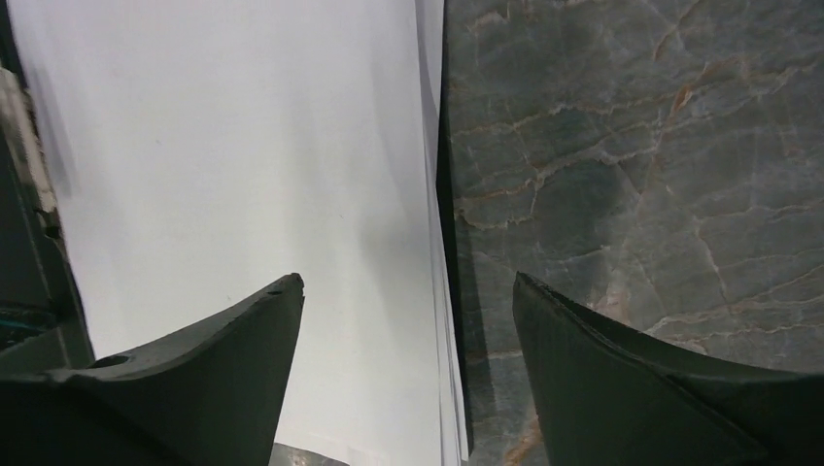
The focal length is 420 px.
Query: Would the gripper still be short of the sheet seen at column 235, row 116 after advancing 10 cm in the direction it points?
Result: nope
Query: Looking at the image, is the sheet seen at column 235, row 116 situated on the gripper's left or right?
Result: left
